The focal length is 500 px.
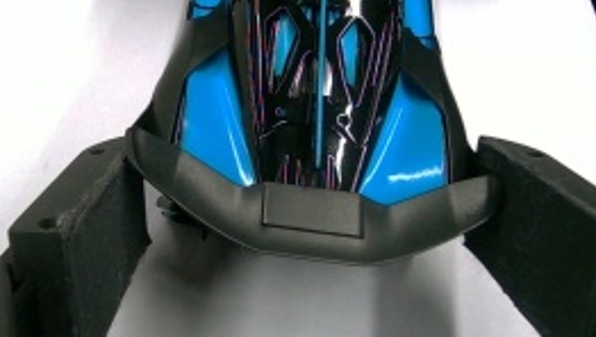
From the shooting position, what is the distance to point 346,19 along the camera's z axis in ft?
0.321

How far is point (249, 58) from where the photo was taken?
9.4 cm

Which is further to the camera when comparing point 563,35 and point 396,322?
point 563,35

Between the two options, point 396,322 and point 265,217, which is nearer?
point 265,217

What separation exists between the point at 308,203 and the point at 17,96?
9.1 centimetres

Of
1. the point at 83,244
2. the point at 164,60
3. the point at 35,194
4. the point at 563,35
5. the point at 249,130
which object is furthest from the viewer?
the point at 563,35

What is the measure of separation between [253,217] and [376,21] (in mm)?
49

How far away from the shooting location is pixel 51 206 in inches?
2.53

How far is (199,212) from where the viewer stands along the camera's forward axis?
3.02 inches

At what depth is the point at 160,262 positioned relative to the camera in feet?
0.359

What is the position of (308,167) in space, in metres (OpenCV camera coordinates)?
(0.002, 0.000, 0.085)

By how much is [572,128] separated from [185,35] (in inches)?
4.61

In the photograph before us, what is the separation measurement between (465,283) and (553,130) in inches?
2.34

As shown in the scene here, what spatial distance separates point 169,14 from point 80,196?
94mm

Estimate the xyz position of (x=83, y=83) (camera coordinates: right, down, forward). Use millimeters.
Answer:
(-58, -23, 128)

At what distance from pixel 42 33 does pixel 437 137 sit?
0.112 m

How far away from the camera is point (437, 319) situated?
115 mm

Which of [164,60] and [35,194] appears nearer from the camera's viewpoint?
[35,194]

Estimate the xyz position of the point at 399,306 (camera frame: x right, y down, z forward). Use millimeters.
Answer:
(22, 31, 115)

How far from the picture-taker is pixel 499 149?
85 millimetres

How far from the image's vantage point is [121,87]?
0.130 metres

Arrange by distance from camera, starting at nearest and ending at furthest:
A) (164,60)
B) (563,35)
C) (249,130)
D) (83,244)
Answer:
(83,244) < (249,130) < (164,60) < (563,35)

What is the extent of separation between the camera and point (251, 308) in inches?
4.26
